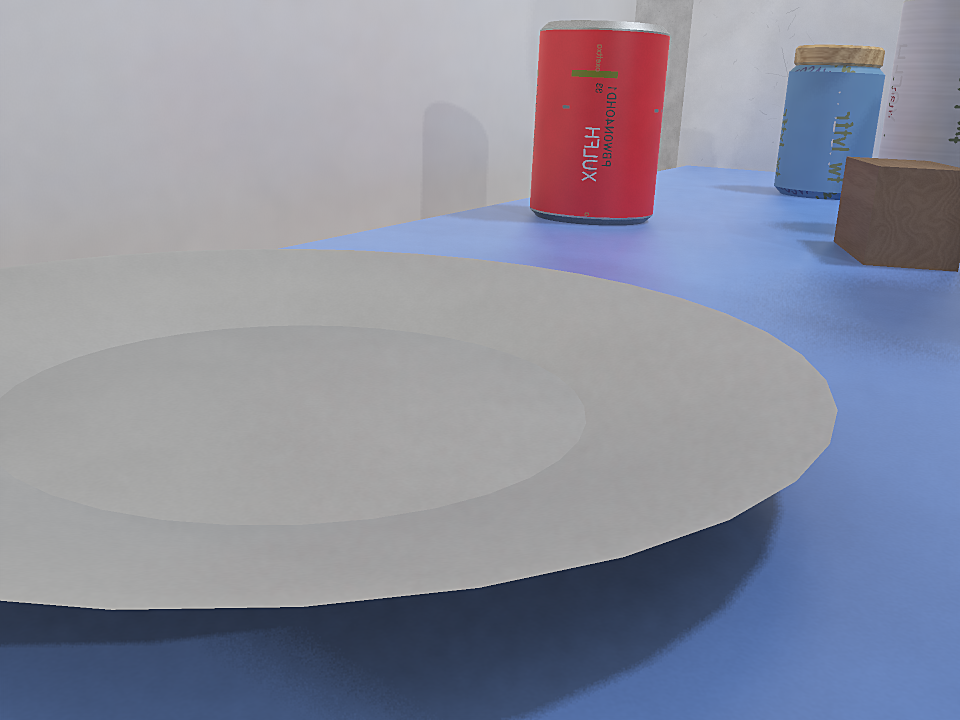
What's the depth to the block at (900, 213) in millimetres?
Answer: 419 millimeters
How far is the plate at (368, 425) from me, looking through this camera in millimetres?
Answer: 185 millimeters
Checking: how far is the block at (900, 213) from the can at (598, 121) in millimetres?
Answer: 165 millimeters
Point (851, 114) and the can at (598, 121): which one is nearer to the camera?
Answer: the can at (598, 121)
How far is the jar at (828, 117) from where the picture was taken in millimetres?
Answer: 707 millimeters
Where along the depth axis is point (773, 378), counting from the camera in millimetres?
Answer: 187 millimeters
Tell me the distance between the camera and point (47, 517). [millimetres]
Answer: 131 millimeters
Looking at this photo, what's the depth of point (83, 585) in millimetres?
Answer: 98 millimeters
